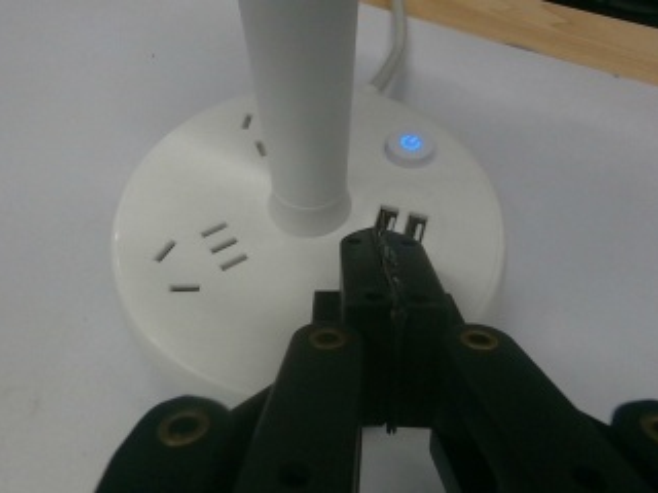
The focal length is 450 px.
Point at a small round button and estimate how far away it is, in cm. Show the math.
Position in the image: (410, 148)
Edges: (385, 148), (434, 148)
Apparent span = 434 - 385 = 49 px
Real span: about 1.6 cm
Depth = focal length * real span / apparent span = 450 * 1.6 / 49 = 14.7 cm
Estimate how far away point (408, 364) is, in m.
0.076
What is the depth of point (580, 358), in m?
0.139
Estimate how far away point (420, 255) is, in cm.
9.1
